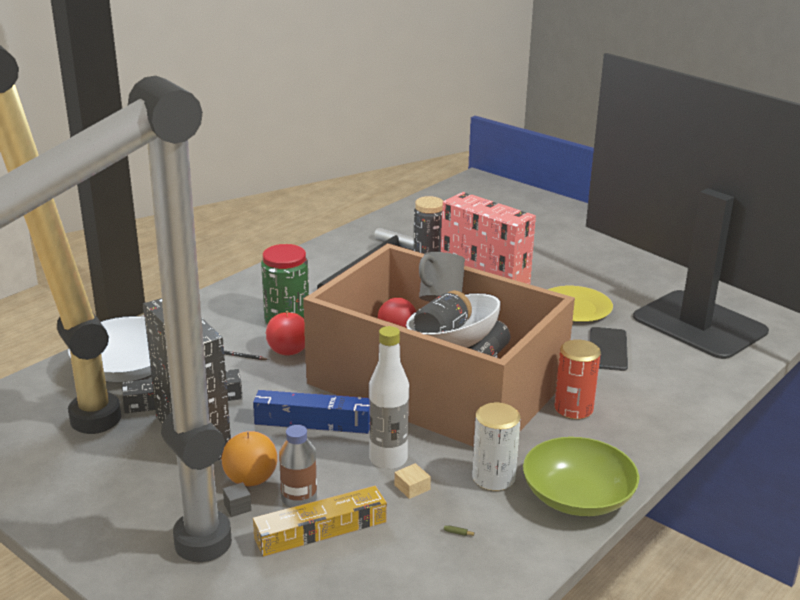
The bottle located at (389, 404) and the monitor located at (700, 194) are 0.7 metres apart.
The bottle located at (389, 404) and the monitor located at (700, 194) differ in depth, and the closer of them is the bottle.
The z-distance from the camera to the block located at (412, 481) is 1.6 metres.
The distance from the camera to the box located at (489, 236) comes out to 2.0 metres.
